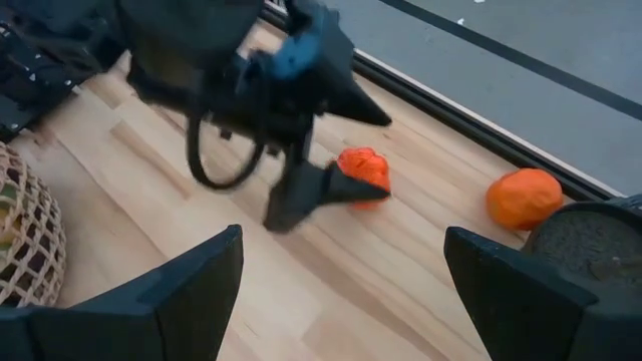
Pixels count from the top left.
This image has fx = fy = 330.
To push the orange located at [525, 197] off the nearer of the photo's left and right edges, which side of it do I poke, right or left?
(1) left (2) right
(1) left
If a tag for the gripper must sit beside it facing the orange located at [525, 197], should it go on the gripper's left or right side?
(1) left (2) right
(2) right
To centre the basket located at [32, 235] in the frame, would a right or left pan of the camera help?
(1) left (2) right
(1) left
